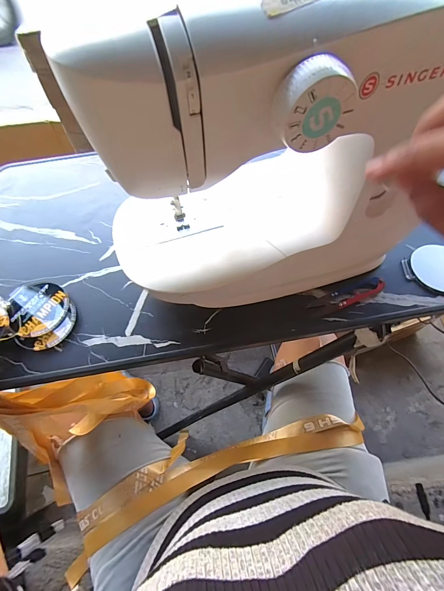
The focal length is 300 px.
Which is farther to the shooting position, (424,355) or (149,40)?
(424,355)

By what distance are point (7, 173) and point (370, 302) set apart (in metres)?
0.607

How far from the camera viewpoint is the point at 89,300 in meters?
0.386

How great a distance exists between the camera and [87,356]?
0.348 m

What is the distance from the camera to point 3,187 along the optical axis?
1.606 ft

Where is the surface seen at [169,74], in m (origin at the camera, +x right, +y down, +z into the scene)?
(-0.028, -0.121, 0.161)

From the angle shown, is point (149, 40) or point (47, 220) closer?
point (149, 40)

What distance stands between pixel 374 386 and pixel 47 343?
3.285 feet

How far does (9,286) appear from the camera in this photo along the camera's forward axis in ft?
1.286

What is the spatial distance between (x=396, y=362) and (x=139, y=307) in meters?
0.992

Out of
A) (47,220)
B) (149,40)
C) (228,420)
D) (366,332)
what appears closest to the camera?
(149,40)

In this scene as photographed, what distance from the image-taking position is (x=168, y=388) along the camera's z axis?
1.017 meters

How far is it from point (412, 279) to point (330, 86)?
307mm

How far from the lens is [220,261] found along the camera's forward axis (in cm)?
30.9

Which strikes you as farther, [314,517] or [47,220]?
[47,220]

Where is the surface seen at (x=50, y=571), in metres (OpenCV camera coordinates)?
(-0.304, 0.489, 0.522)

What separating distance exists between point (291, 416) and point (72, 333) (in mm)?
406

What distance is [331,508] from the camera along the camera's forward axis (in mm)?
231

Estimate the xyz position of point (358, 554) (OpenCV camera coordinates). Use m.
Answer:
(0.085, 0.160, 0.182)

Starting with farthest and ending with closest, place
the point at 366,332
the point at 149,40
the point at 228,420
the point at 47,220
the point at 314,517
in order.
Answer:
the point at 228,420, the point at 47,220, the point at 366,332, the point at 314,517, the point at 149,40

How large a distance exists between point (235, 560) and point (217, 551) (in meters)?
0.015

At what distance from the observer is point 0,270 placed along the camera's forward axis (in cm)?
41.7

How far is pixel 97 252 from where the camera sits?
42.3 cm
